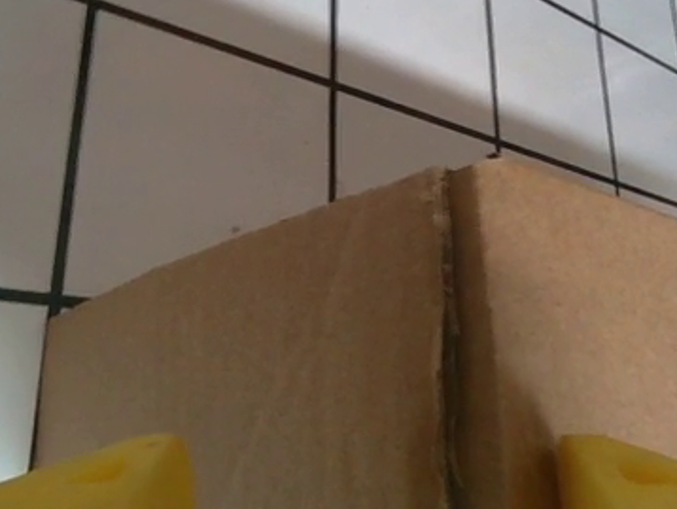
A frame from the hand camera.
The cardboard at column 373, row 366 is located 0.7 inches from the end effector's fingertips.
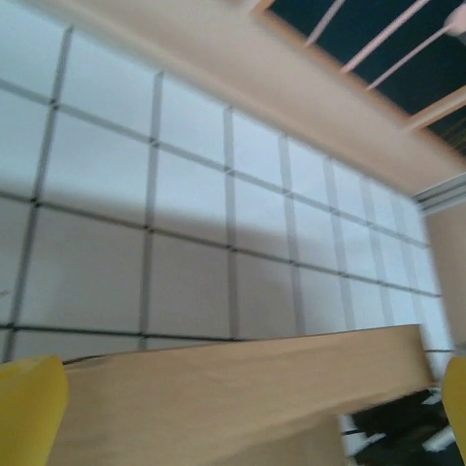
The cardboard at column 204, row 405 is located 3.6 inches from the end effector's fingertips.
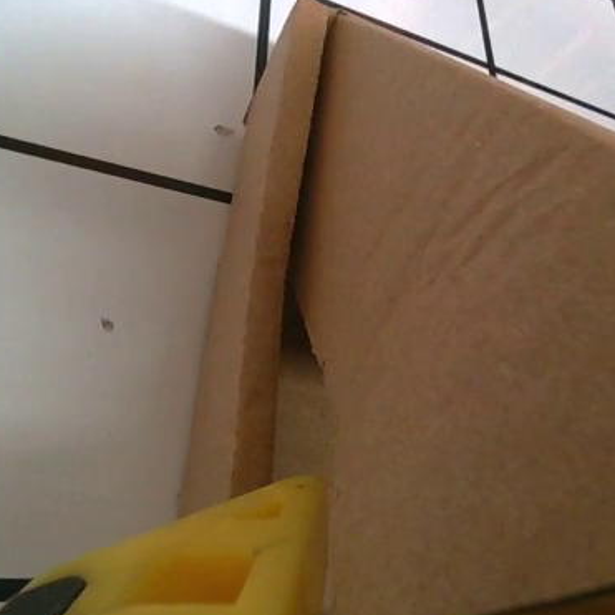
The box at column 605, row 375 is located 2.0 inches from the end effector's fingertips.
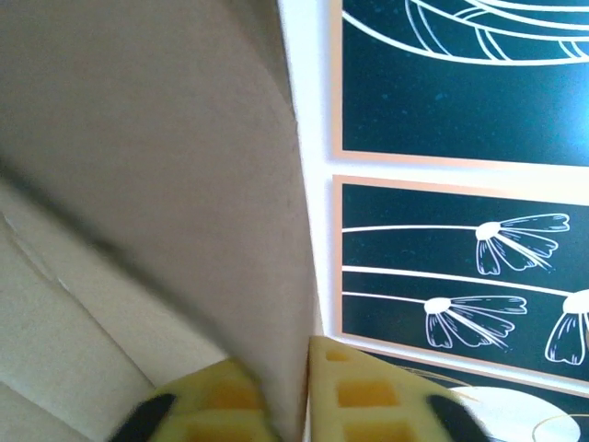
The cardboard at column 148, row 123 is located 3.3 inches from the end effector's fingertips.
